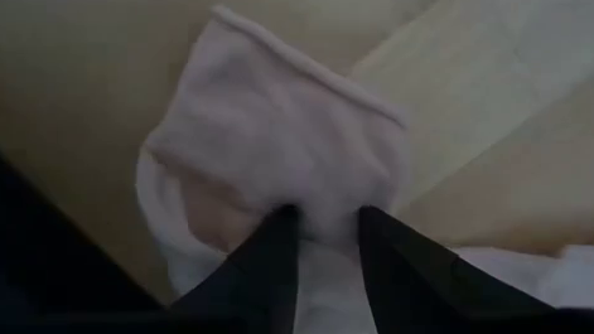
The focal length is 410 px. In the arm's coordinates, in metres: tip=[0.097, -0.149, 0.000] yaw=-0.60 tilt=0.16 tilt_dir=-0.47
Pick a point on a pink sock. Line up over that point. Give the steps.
Pink sock: pixel (324, 224)
Going straight down, the gripper lands at: (329, 224)
Offset right in the image ≈ -0.001 m
Offset up in the image ≈ 0.000 m
Image right, in the arm's axes = (cos(yaw), sin(yaw)) = (cos(-0.60), sin(-0.60)) = (0.825, -0.565)
Image up, in the arm's axes = (-sin(yaw), cos(yaw)) = (0.565, 0.825)
Move = offset right × image right + offset up × image up = -0.001 × (0.825, -0.565) + 0.000 × (0.565, 0.825) = (-0.001, 0.001) m
New position = tip + move = (0.097, -0.149) + (-0.001, 0.001) = (0.096, -0.148) m
Length of the move = √((-0.001)² + 0.001²) = 0.001 m
Lined up already (within 0.02 m)? 0.001 < 0.02, so yes
